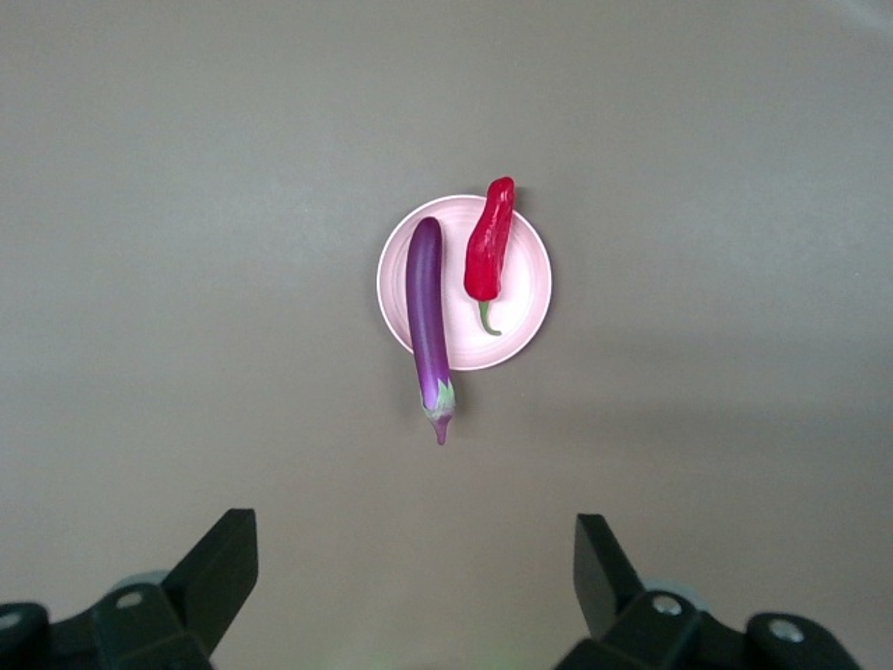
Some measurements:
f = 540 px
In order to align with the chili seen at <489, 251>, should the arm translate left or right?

right

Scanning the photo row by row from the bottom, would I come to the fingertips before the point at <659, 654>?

no

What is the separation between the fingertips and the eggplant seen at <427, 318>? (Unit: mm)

439

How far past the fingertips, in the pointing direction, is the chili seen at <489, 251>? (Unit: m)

0.43

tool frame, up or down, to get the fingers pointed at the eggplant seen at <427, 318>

up

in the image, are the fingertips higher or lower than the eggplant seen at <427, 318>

lower

